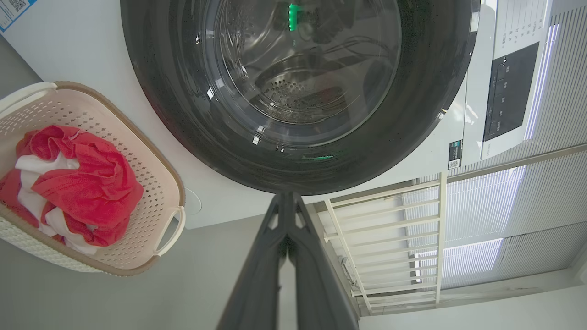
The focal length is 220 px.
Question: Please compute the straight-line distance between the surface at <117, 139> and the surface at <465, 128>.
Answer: 65.1cm

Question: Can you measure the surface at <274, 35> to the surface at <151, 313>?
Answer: 63.9cm

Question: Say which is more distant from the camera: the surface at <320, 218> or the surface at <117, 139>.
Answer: The surface at <320, 218>

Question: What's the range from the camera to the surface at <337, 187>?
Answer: 45.2cm

